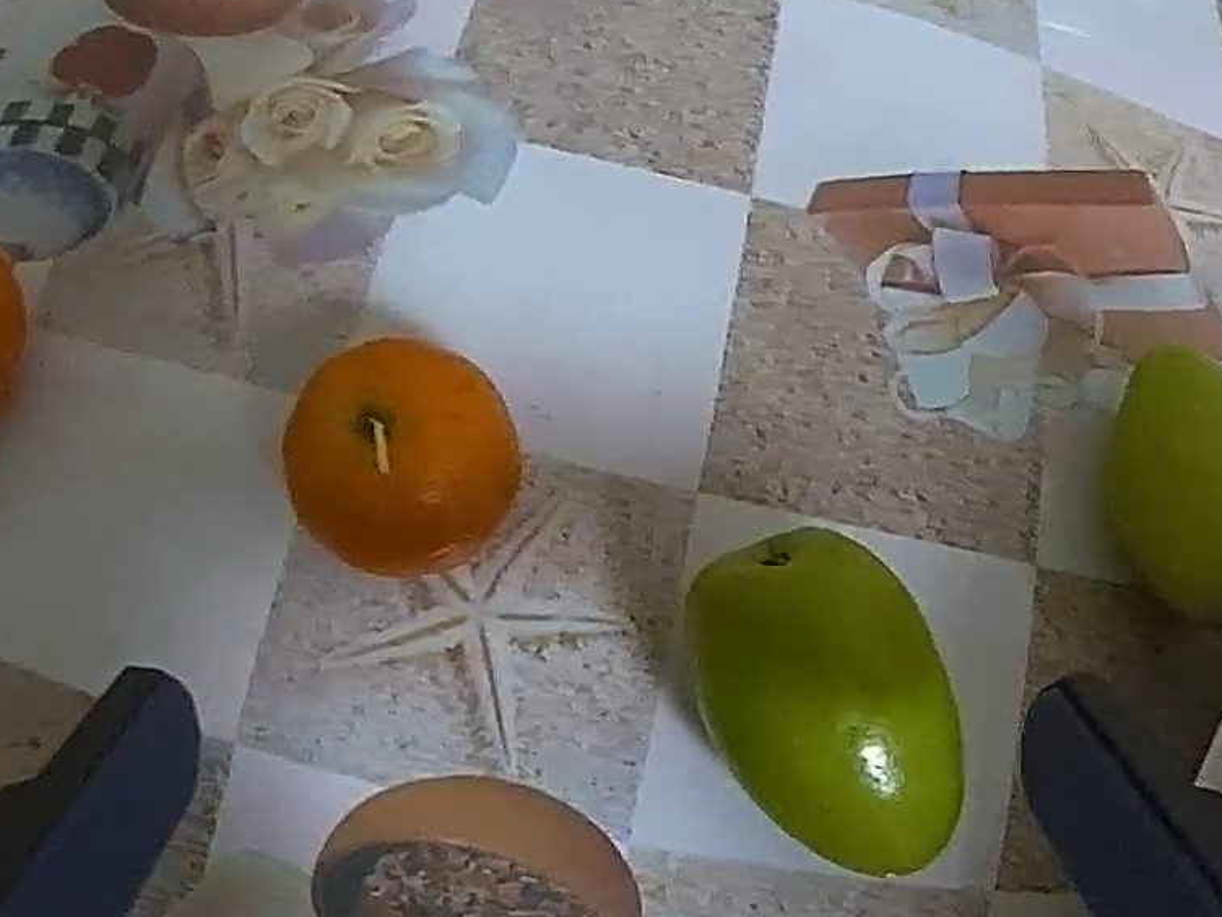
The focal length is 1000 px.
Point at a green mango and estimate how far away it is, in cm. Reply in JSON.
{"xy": [823, 680], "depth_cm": 12.9}
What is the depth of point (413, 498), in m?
0.140
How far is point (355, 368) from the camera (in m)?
0.147
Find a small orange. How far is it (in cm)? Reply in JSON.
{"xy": [398, 439], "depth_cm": 14.1}
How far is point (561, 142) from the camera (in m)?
0.195
